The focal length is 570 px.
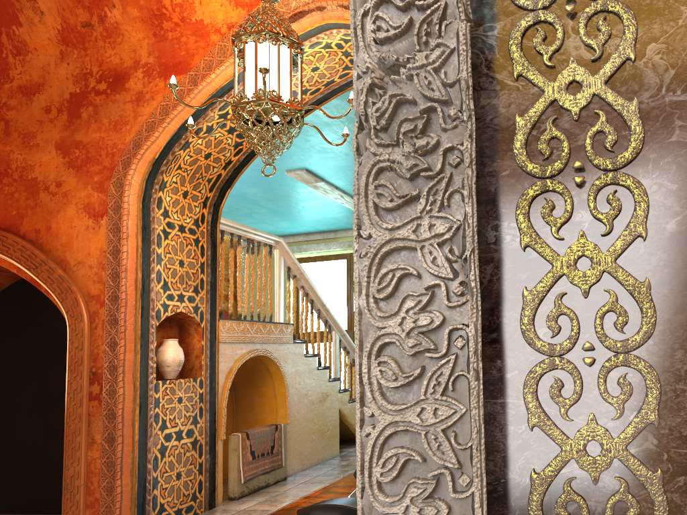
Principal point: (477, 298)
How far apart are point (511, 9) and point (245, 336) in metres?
6.19

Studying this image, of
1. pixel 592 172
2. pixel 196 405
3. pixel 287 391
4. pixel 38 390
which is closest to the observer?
pixel 592 172

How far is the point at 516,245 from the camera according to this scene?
111 cm

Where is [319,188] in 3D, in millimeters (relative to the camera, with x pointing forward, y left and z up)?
(9747, 2789, 1883)

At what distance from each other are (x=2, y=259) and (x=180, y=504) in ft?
9.50

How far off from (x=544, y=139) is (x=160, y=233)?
17.5 ft

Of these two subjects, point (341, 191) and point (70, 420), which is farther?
point (341, 191)

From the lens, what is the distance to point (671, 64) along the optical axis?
42.5 inches

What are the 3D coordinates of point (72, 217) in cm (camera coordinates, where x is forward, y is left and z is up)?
(528, 379, 75)

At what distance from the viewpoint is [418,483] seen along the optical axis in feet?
3.31

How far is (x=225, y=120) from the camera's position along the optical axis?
3.96 m

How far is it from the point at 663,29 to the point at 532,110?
0.93ft

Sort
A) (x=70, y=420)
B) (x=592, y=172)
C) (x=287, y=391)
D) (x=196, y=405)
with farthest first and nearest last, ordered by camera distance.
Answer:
1. (x=287, y=391)
2. (x=196, y=405)
3. (x=70, y=420)
4. (x=592, y=172)

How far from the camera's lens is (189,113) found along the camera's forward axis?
5.10 meters

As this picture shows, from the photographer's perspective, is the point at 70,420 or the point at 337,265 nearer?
the point at 70,420

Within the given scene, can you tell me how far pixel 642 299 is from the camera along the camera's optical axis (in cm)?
105

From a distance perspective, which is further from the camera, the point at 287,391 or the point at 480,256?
the point at 287,391

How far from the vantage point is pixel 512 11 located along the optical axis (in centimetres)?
115

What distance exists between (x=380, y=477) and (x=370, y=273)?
1.21ft

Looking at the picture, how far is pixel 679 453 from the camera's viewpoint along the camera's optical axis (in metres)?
1.02

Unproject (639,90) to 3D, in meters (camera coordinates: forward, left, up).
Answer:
(1.09, -0.29, 0.40)

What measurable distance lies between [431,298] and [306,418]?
7.37 metres

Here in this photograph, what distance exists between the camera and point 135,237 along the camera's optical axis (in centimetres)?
512
